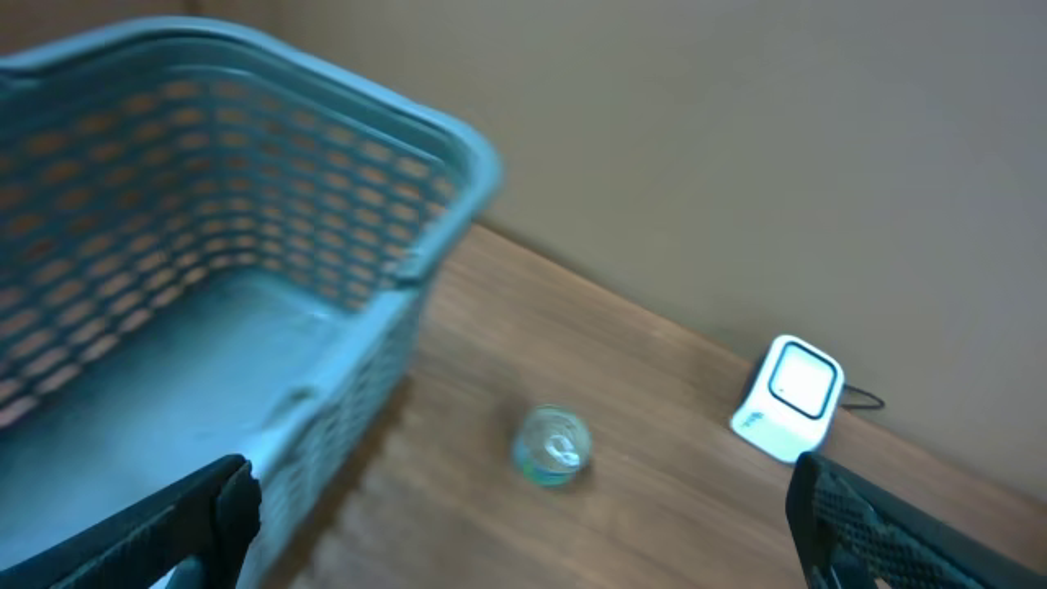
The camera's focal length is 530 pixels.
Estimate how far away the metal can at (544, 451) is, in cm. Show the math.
Physical size ≈ 7.8 cm
Endpoints: (523, 473), (578, 418)
Apparent size = √((578 − 523)² + (473 − 418)²) = 78 px
Depth = focal length × physical size / apparent size = 530 × 7.8 / 78 = 53.0 cm
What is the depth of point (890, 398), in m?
0.698
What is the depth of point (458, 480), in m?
0.515
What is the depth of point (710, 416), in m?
0.652
